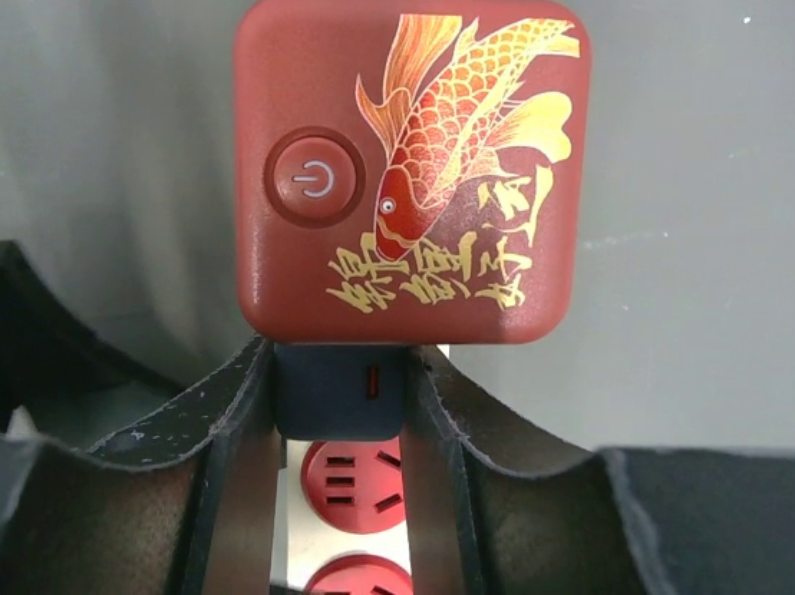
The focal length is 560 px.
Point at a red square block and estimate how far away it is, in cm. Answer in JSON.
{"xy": [409, 125], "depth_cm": 9.1}
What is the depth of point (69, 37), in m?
0.19
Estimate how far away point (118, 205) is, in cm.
19.7
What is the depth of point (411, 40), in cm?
8.8
